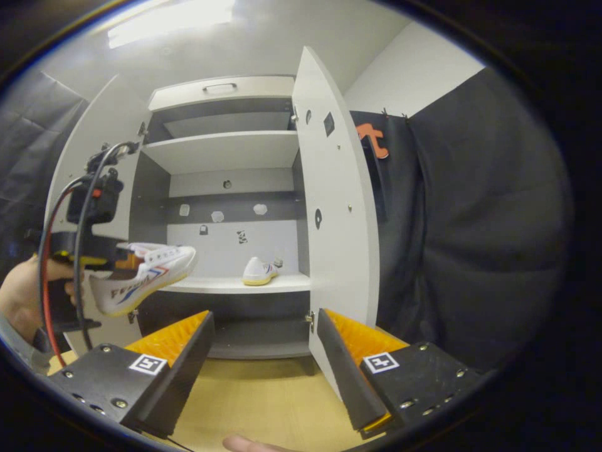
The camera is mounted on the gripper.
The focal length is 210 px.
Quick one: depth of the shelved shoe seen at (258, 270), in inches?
18 in
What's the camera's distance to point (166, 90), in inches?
17 in
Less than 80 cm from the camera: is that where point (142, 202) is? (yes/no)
yes
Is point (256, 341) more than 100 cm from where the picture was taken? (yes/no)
no
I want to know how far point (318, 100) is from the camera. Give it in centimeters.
30 cm
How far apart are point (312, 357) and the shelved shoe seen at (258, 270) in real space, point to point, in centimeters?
30 cm
